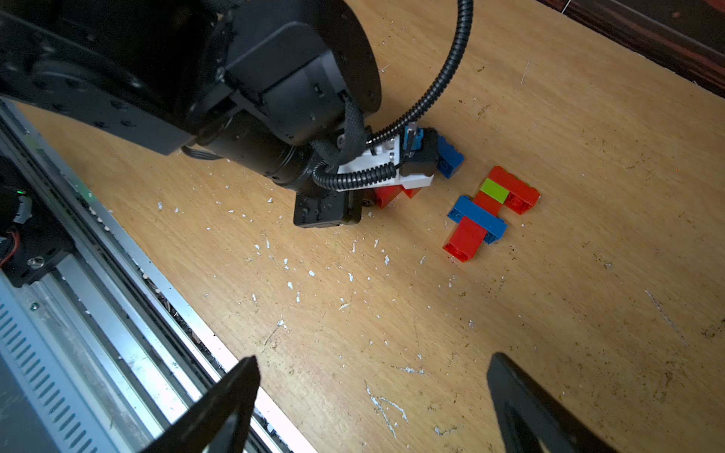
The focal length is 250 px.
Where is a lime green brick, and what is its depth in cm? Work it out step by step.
Pixel: (494, 190)
Endpoints: (483, 183), (506, 198)
Size in pixels = √((506 − 483)² + (198 − 183)²) = 27 px
Actual size ≈ 3.2 cm
Depth = focal length × actual size / size in pixels = 250 × 3.2 / 27 = 29.6 cm
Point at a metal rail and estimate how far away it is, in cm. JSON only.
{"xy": [98, 313], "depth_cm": 31.2}
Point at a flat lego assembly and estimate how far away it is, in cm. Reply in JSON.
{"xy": [477, 217], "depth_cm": 30.1}
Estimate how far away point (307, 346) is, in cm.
29.7
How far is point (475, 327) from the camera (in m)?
0.298
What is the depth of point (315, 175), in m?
0.187
